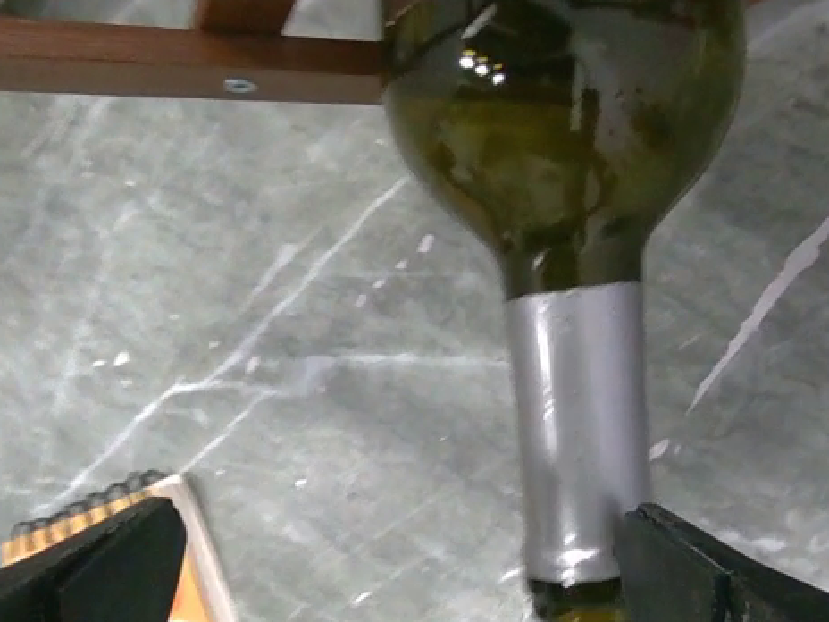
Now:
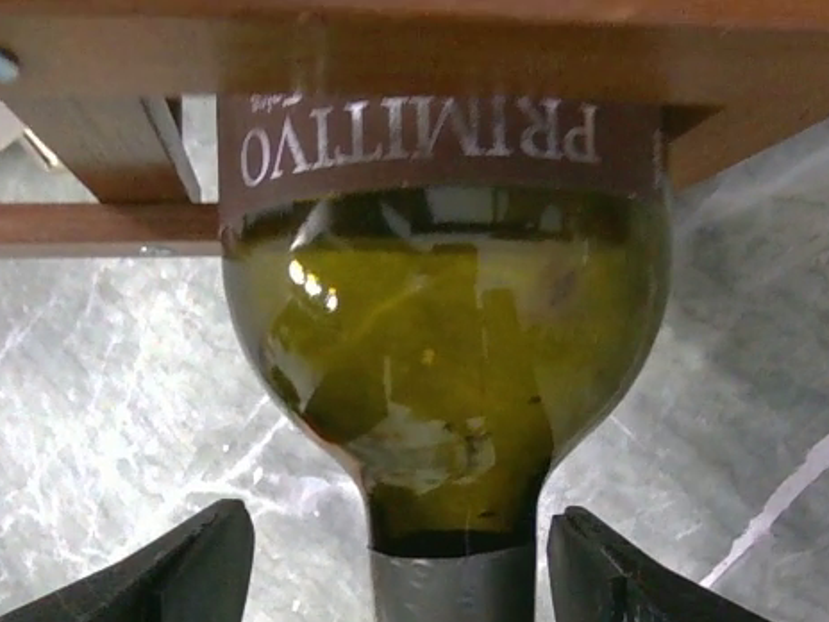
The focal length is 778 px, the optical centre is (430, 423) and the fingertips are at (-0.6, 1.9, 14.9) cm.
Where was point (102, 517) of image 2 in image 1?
[60, 441]
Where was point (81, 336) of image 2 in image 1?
[24, 258]
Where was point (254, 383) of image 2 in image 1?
[244, 273]
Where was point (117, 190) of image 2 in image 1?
[229, 10]
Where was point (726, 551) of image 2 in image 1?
[723, 351]
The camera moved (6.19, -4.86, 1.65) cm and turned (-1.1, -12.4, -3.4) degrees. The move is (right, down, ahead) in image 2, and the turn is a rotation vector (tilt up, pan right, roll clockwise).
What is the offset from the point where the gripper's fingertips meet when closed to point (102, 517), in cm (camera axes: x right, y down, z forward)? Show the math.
Same point in image 1: (60, 441)
Lens distortion: small
Without the rotation = (60, 441) rotated by (1.1, 12.4, 3.4) degrees = (250, 410)
Parallax in x = 250 − 102 = 148 px
Pixels from centre = 250 − 430 = -180 px
Depth = (focal length × move right − pixels from centre × move ahead) ÷ parallax = (778 × 6.19 − (-180) × 1.65) ÷ 148 = (4815.82 − (-297)) ÷ 148 = 5112.82 ÷ 148 = 34.5 cm
Right of the camera = (x − centre x) × depth ÷ focal length = (102 − 430) × 34.5 ÷ 778 = -14.5 cm
Down from the camera = (y − centre y) × depth ÷ focal length = (517 − 423) × 34.5 ÷ 778 = 4.2 cm
Offset = (right, down, depth) − fingertips = (-14.5, 4.2, 34.5) − (-0.6, 1.9, 14.9) = (-13.9, 2.3, 19.6) cm
Would closing now pinch that exact spot? no
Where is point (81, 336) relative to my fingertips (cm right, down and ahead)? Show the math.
Same point in image 1: (24, 258)
Lens distortion: small
Without the rotation = (24, 258) rotated by (1.1, 12.4, 3.4) degrees = (228, 239)
Parallax in x = 228 − 81 = 147 px
Pixels from centre = 228 − 430 = -202 px
Depth = (focal length × move right − pixels from centre × move ahead) ÷ parallax = (778 × 6.19 − (-202) × 1.65) ÷ 147 = (4815.82 − (-333.3)) ÷ 147 = 5149.12 ÷ 147 = 35.0 cm
Right of the camera = (x − centre x) × depth ÷ focal length = (81 − 430) × 35.0 ÷ 778 = -15.7 cm
Down from the camera = (y − centre y) × depth ÷ focal length = (336 − 423) × 35.0 ÷ 778 = -3.9 cm
Offset = (right, down, depth) − fingertips = (-15.7, -3.9, 35.0) − (-0.6, 1.9, 14.9) = (-15.1, -5.8, 20.1) cm
Would closing now pinch that exact spot? no
